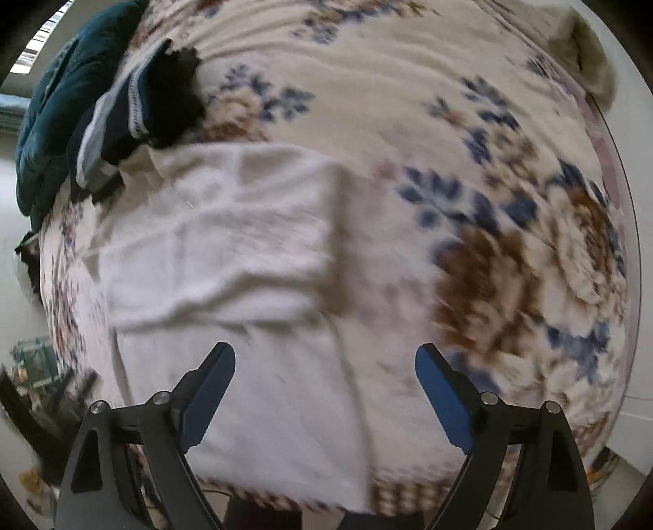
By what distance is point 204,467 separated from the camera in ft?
1.031

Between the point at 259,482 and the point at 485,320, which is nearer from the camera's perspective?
the point at 485,320

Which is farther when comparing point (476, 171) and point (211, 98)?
point (211, 98)

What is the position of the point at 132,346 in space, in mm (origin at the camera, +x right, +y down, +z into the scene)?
(-337, 122, 332)

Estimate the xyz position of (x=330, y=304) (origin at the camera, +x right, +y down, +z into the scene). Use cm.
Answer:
(0.8, 2.8, 25.9)

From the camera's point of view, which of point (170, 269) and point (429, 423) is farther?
point (170, 269)

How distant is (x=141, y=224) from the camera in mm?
317

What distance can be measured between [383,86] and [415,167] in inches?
4.95

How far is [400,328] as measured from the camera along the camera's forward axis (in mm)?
246

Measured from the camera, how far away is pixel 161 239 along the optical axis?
30.7 centimetres

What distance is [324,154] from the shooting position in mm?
256

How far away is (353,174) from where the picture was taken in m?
0.251

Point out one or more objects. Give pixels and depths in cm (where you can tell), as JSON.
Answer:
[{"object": "floral blanket", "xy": [408, 122], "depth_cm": 23.8}, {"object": "white knit garment", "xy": [228, 253], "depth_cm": 28.0}, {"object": "beige cloth", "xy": [588, 61]}, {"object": "dark teal cover", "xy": [52, 106]}]

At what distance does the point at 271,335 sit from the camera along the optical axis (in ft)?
0.892

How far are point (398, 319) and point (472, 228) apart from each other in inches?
5.02

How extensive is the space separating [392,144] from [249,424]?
1.289ft

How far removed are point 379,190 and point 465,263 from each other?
11.9 cm

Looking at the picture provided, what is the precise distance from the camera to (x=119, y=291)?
0.332 m
